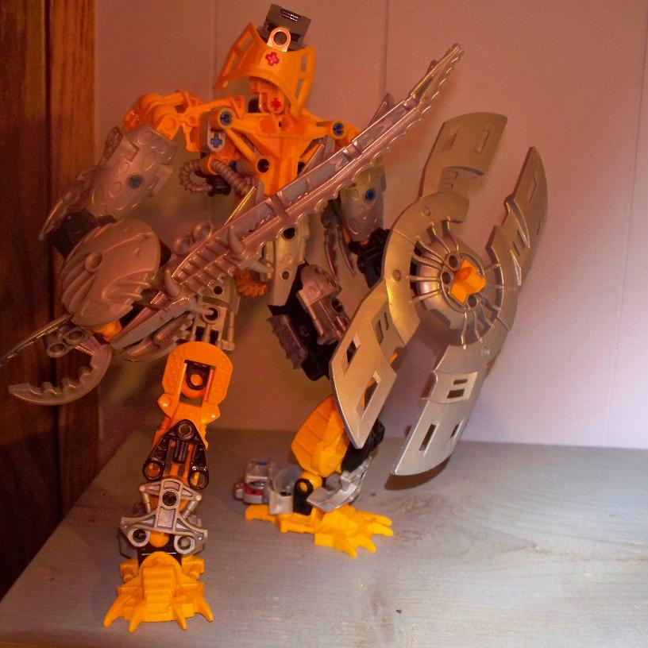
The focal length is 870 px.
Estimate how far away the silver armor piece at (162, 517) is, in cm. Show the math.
Edge pixels: (120, 530), (207, 530)
Actual size ≈ 3.1 cm
Size in pixels = 207 − 120 = 87 px
Distance from the camera = focal length × actual size / size in pixels = 870 × 3.1 / 87 = 31.0 cm
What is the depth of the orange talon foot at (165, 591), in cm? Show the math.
Edge pixels: (103, 618), (213, 617)
Actual size ≈ 4.0 cm
Size in pixels = √((213 − 103)² + (618 − 617)²) = 110 px
Distance from the camera = focal length × actual size / size in pixels = 870 × 4.0 / 110 = 31.6 cm
